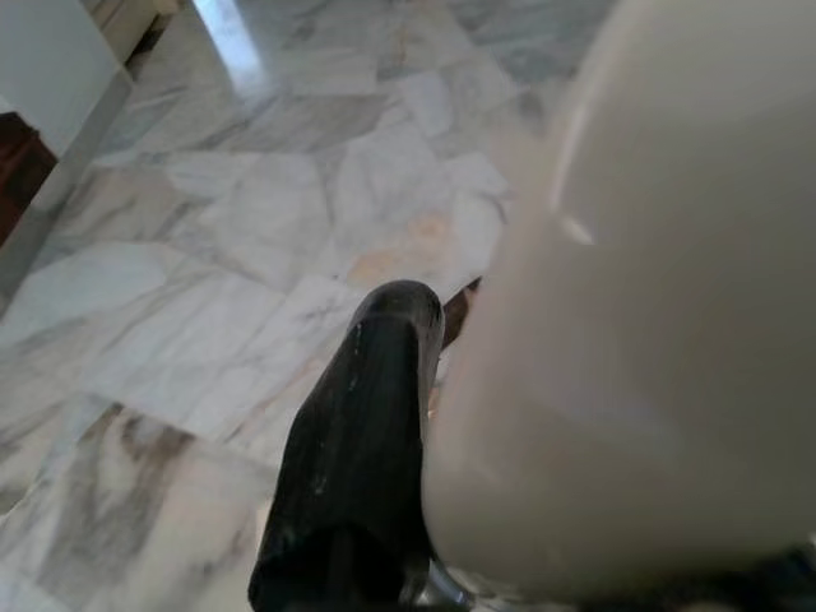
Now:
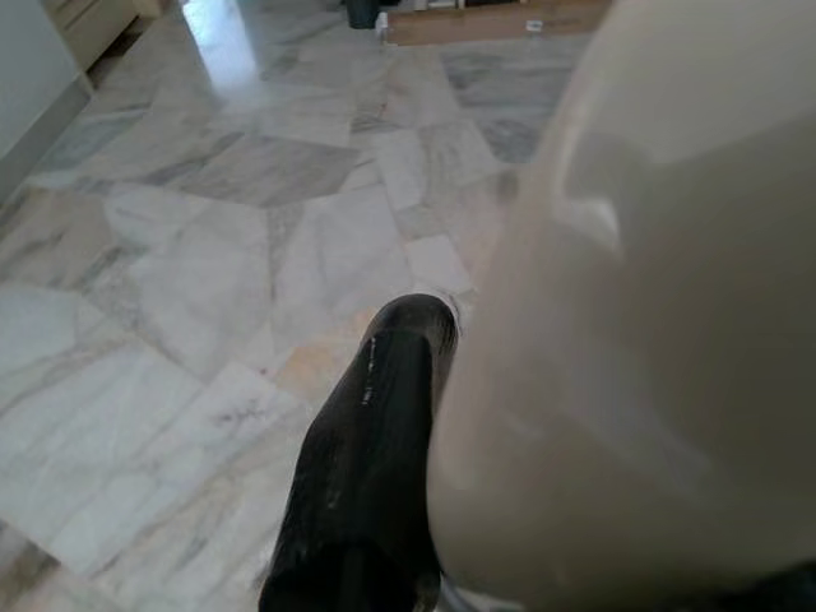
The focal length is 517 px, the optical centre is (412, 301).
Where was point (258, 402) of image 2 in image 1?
[335, 300]
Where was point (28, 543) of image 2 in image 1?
[165, 426]
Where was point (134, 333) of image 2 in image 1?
[216, 265]
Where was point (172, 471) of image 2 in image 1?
[273, 360]
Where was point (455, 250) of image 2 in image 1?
[489, 161]
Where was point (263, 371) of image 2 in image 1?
[335, 277]
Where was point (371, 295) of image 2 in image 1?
[420, 206]
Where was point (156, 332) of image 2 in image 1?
[235, 261]
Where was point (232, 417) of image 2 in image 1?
[316, 314]
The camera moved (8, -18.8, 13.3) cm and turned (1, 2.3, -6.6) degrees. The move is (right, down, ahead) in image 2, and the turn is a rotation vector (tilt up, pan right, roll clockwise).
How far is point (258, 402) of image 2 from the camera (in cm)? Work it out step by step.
Same point in image 1: (335, 300)
Lens distortion: small
With the camera's turn undone = (335, 300) rotated by (-1, -2.3, 6.6) degrees = (314, 299)
Disparity in y = 299 − 402 = -103 px
Pixels from centre = 299 − 301 = -2 px
Depth = (focal length × move down − pixels from centre × move ahead) / disparity = (517 × (-18.8) − (-2) × 13.3) / (-103) = (-9719.6 − (-26.6)) / (-103) = -9693 / (-103) = 94.1 cm
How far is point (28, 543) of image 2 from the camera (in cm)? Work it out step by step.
Same point in image 1: (165, 426)
Lens distortion: small
With the camera's turn undone = (165, 426) rotated by (-1, -2.3, 6.6) degrees = (124, 407)
Disparity in y = 407 − 543 = -136 px
Pixels from centre = 407 − 301 = 106 px
Depth = (focal length × move down − pixels from centre × move ahead) / disparity = (517 × (-18.8) − 106 × 13.3) / (-136) = (-9719.6 − 1409.8) / (-136) = -11129.4 / (-136) = 81.8 cm
